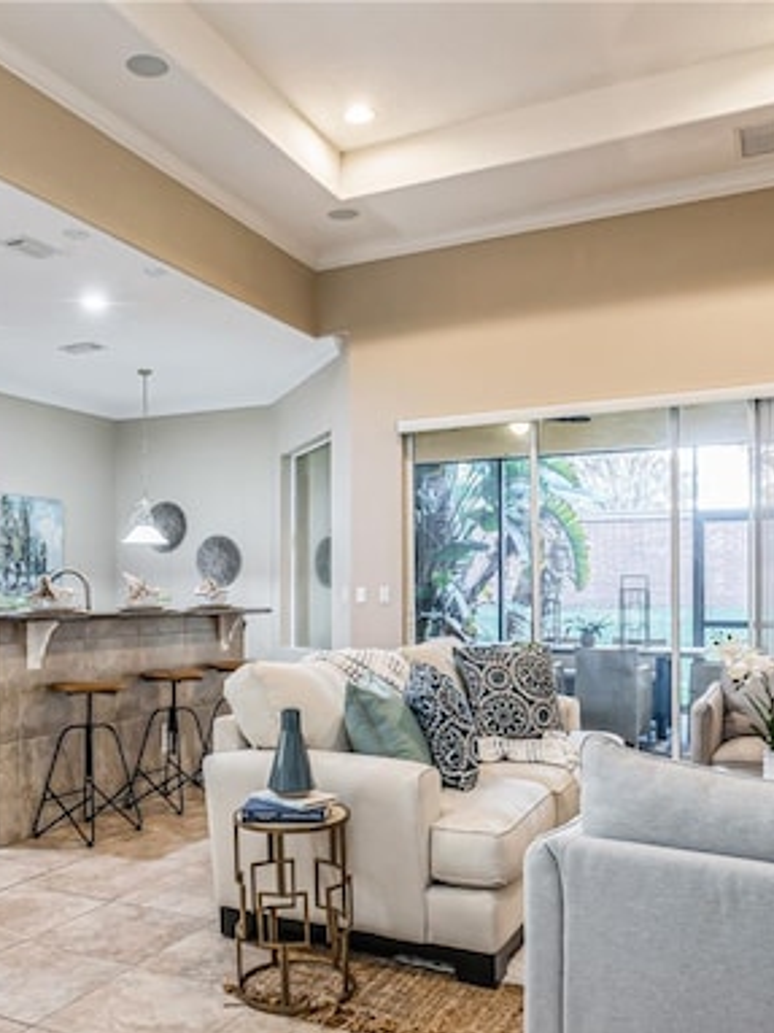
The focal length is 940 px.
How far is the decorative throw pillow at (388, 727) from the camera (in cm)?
328.9
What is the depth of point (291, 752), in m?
2.900
